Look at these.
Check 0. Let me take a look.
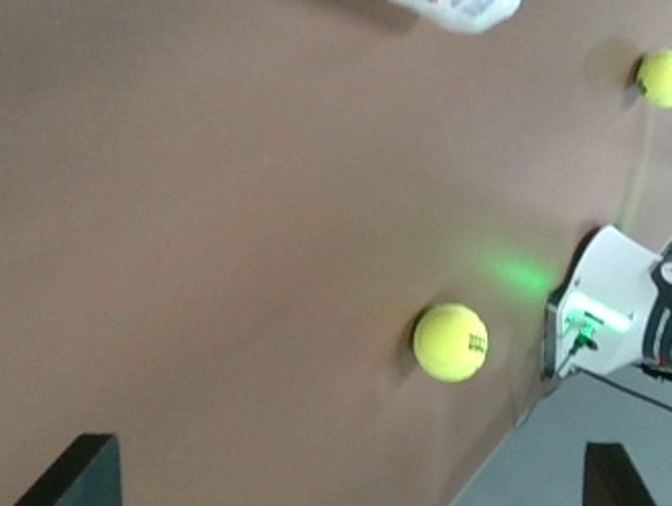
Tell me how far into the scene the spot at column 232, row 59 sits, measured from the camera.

42.4 centimeters.

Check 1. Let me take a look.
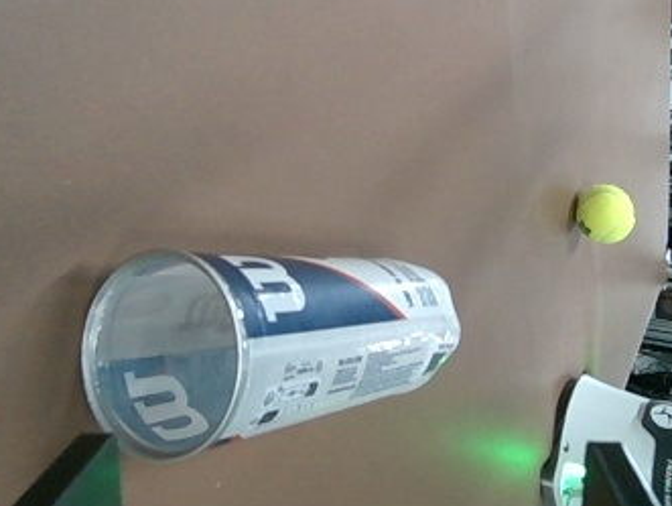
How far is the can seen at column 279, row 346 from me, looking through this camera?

30.6 centimeters.

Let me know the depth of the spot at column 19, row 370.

28.7 centimeters.

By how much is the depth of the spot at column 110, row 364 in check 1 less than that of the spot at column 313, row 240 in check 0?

23.3 centimeters.

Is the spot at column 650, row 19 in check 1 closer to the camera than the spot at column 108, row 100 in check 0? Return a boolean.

False

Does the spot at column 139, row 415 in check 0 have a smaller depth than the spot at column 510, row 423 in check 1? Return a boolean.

True

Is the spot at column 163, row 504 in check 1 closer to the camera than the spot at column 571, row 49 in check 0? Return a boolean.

True

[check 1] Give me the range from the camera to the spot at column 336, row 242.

45.7 centimeters.

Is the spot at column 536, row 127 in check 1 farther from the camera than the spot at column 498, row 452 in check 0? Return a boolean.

False

